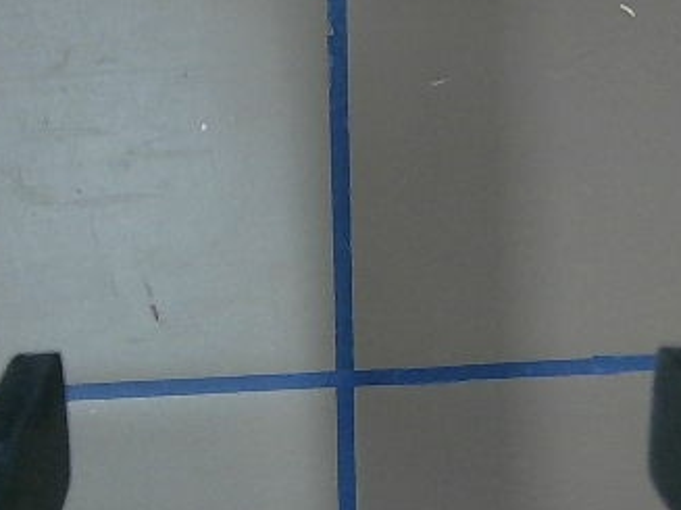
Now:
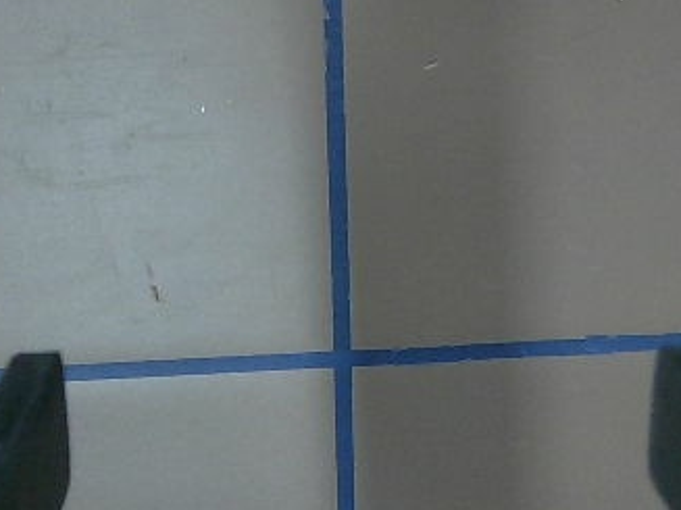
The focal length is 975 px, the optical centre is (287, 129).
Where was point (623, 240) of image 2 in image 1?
[632, 259]
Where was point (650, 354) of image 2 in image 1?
[653, 365]
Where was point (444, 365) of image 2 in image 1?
[448, 384]
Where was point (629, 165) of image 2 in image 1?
[639, 183]
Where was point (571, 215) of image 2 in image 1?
[579, 234]
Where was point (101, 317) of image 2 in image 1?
[99, 336]
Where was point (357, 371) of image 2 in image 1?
[359, 391]
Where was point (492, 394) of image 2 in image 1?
[497, 413]
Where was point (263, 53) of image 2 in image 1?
[266, 69]
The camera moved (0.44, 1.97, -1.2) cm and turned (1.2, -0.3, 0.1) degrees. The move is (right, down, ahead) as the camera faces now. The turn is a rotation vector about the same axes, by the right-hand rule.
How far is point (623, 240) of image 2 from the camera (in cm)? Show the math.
Match in image 1: (632, 259)
Lens distortion: small
With the camera's turn undone = (632, 259) rotated by (-1.2, 0.3, -0.1) degrees = (639, 279)
Parallax in y = 279 - 240 = 39 px
Pixels from centre = 279 - 129 = 150 px
Depth = (focal length * move down - pixels from centre * move ahead) / parallax = (975 * 1.97 - 150 * (-1.2)) / 39 = (1920.75 - (-180)) / 39 = 2100.75 / 39 = 53.9 cm
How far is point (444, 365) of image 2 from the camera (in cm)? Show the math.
Match in image 1: (448, 384)
Lens distortion: small
With the camera's turn undone = (448, 384) rotated by (-1.2, 0.3, -0.1) degrees = (455, 406)
Parallax in y = 406 - 365 = 41 px
Pixels from centre = 406 - 129 = 277 px
Depth = (focal length * move down - pixels from centre * move ahead) / parallax = (975 * 1.97 - 277 * (-1.2)) / 41 = (1920.75 - (-332.4)) / 41 = 2253.15 / 41 = 55.0 cm
